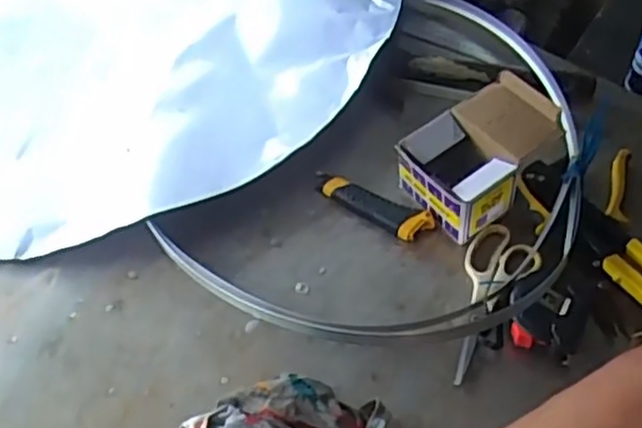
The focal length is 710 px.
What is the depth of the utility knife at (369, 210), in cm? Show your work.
Edge pixels: (319, 182), (434, 228)
Real span parallel to the image plane ≈ 14.5 cm
Apparent span = √((434 - 319)² + (228 - 182)²) = 124 px
Depth = focal length · real span / apparent span = 710 · 14.5 / 124 = 83.0 cm
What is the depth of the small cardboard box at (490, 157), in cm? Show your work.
Edge pixels: (421, 206), (541, 92)
Real span parallel to the image plane ≈ 19.2 cm
Apparent span = √((541 - 421)² + (206 - 92)²) = 166 px
Depth = focal length · real span / apparent span = 710 · 19.2 / 166 = 82.1 cm
